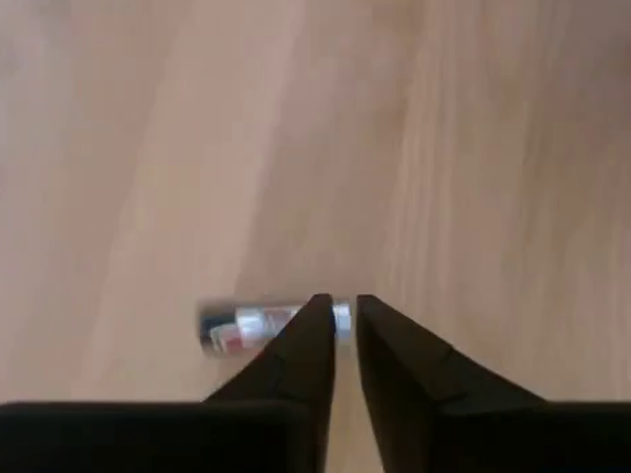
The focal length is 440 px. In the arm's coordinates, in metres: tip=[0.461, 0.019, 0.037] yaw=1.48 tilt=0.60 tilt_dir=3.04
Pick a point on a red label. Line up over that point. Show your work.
Red label: pixel (261, 324)
Where the gripper would land: (339, 326)
Offset right in the image ≈ -0.027 m
Offset up in the image ≈ 0.002 m
Image right, in the arm's axes = (cos(yaw), sin(yaw)) = (cos(1.48), sin(1.48)) = (0.091, 0.996)
Image up, in the arm's axes = (-sin(yaw), cos(yaw)) = (-0.996, 0.091)
Move = offset right × image right + offset up × image up = -0.027 × (0.091, 0.996) + 0.002 × (-0.996, 0.091) = (-0.004, -0.027) m
New position = tip + move = (0.461, 0.019) + (-0.004, -0.027) = (0.457, -0.008) m
Distance to move = √((-0.004)² + (-0.027)²) = 0.027 m
Already lined up (within 0.02 m)? 0.027 ≥ 0.02, so no
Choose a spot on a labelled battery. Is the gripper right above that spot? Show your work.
Labelled battery: pixel (226, 327)
Where the gripper would land: (339, 326)
Offset right in the image ≈ -0.040 m
Offset up in the image ≈ 0.000 m
Image right, in the arm's axes = (cos(yaw), sin(yaw)) = (cos(1.48), sin(1.48)) = (0.091, 0.996)
Image up, in the arm's axes = (-sin(yaw), cos(yaw)) = (-0.996, 0.091)
Move = offset right × image right + offset up × image up = -0.040 × (0.091, 0.996) + 0.000 × (-0.996, 0.091) = (-0.004, -0.040) m
New position = tip + move = (0.461, 0.019) + (-0.004, -0.040) = (0.457, -0.021) m
Distance to move = √((-0.004)² + (-0.040)²) = 0.040 m
Lined up (within 0.02 m)? 0.040 ≥ 0.02, so no
